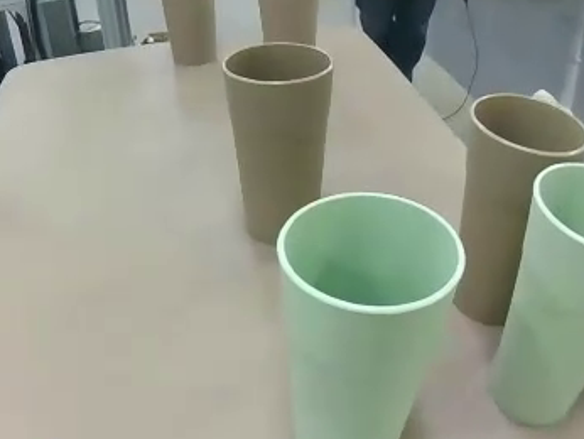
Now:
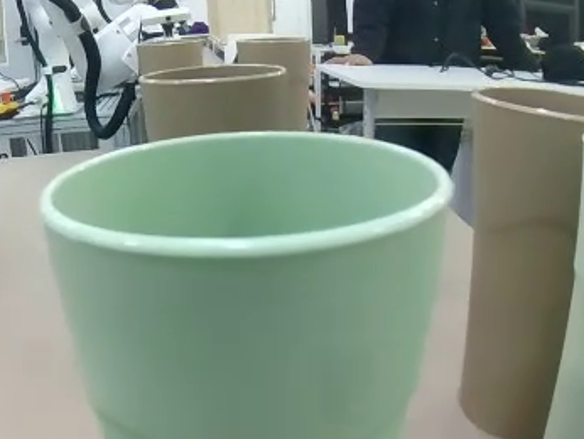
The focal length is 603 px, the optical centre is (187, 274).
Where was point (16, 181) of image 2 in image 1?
[56, 92]
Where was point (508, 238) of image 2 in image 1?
[486, 211]
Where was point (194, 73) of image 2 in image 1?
[255, 52]
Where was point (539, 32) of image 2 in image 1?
out of view
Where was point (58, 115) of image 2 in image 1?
out of view
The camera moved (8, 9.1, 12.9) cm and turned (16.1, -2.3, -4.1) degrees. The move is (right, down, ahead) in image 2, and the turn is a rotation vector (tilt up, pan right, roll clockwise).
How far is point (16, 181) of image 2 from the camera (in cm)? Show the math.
In image 1: (56, 92)
Lens distortion: too large to triangulate
Depth by eye ≈ 78.1 cm
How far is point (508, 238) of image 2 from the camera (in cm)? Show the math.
In image 1: (486, 211)
Lens distortion: too large to triangulate
Depth by eye ≈ 22.9 cm
